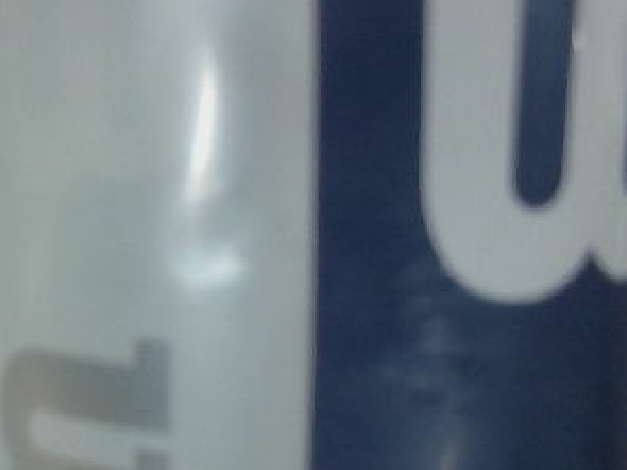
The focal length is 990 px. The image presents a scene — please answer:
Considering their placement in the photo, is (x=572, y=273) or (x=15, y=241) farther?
(x=572, y=273)

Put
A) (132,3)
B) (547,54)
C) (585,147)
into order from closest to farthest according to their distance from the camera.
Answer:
(132,3) → (547,54) → (585,147)

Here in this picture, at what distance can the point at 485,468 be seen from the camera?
12.7cm

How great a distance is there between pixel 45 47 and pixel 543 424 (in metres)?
0.080

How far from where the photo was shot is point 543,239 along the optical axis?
0.136 meters

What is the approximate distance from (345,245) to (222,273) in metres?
0.015

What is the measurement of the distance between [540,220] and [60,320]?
0.064 m

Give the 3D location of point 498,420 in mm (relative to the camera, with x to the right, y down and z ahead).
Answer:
(23, 23, 128)

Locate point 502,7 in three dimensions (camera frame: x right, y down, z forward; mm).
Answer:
(22, -27, 123)

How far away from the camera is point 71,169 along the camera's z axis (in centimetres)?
11.3

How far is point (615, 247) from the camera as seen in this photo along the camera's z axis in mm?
175

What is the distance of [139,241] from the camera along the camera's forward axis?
0.369 ft

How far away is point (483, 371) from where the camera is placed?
0.127 metres

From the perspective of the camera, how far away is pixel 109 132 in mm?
112

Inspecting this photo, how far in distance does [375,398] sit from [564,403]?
0.109 feet

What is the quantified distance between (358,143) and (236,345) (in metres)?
0.027

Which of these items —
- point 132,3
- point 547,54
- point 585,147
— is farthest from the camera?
point 585,147

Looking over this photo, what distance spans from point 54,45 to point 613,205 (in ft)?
0.330

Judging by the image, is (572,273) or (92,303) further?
(572,273)

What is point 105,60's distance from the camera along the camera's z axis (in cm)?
11.1

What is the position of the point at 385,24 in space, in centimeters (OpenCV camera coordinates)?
(0.8, -2.4, 11.6)

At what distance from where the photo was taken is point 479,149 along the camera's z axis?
12.4 cm
